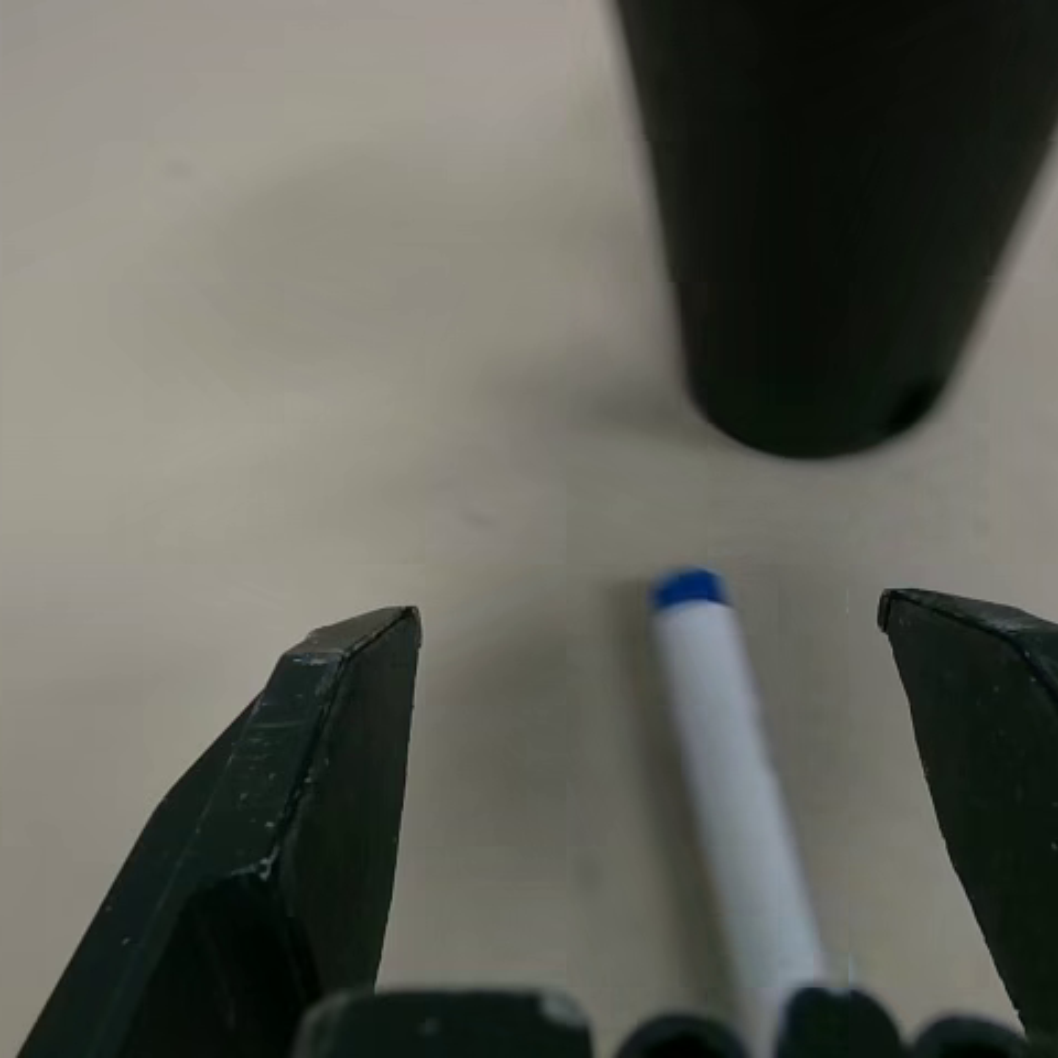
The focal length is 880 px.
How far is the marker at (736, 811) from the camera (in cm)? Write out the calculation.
Physical span ≈ 1.4 cm
Opposite edges: (694, 821), (782, 801)
Apparent span = √((782 - 694)² + (821 - 801)²) = 90 px
Depth = focal length × physical span / apparent span = 880 × 1.4 / 90 = 13.7 cm
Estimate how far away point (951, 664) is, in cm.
8.9
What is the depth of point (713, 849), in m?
0.13
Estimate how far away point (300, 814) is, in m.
0.06
